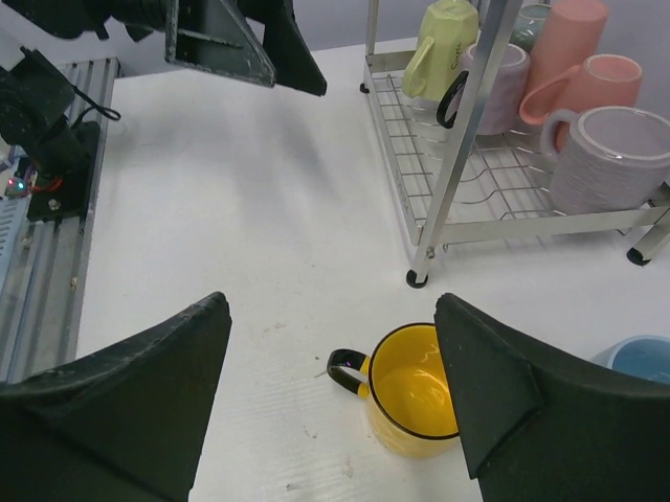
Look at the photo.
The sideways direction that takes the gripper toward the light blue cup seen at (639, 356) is right.
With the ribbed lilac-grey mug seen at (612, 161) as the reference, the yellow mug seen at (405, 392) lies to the left in the picture.
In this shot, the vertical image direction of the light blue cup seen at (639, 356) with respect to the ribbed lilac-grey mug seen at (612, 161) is down.
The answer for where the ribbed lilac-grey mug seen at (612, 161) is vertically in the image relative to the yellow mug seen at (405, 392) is up.
